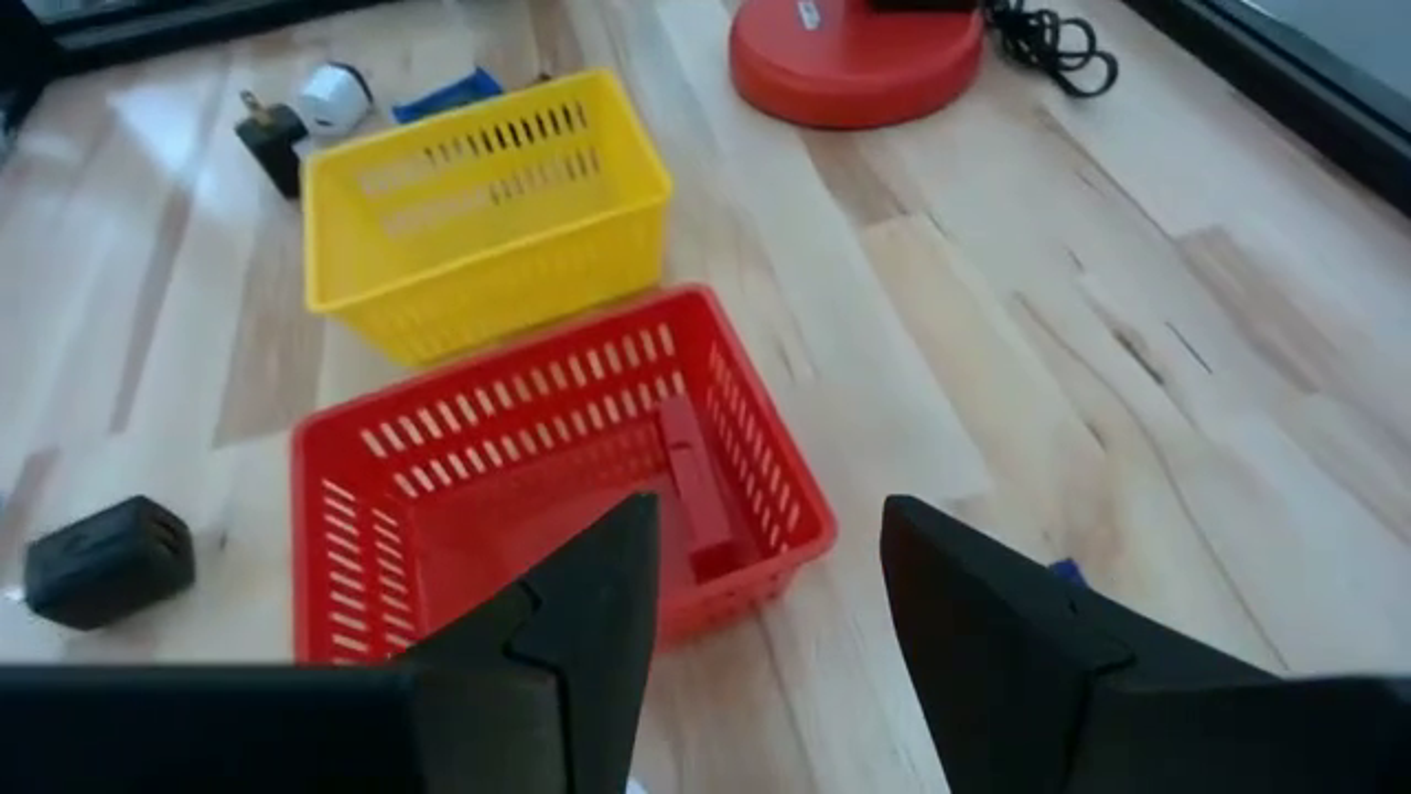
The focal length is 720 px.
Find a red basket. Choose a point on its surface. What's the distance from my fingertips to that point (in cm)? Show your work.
Where the fingertips would meet: at (774, 525), depth ≈ 10.9 cm
Red basket: at (464, 466), depth ≈ 27.7 cm
Forward = object depth − fingertip depth = 27.7 − 10.9 = 16.8 cm
Right of the fingertips ≈ -10.4 cm
Down from the fingertips ≈ 0.6 cm
Total distance = √(forward² + right² + down²) = √(16.8² + (-10.4)² + 0.6²) = 19.8 cm
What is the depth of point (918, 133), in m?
0.388
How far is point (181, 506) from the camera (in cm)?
29.8
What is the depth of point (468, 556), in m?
0.268
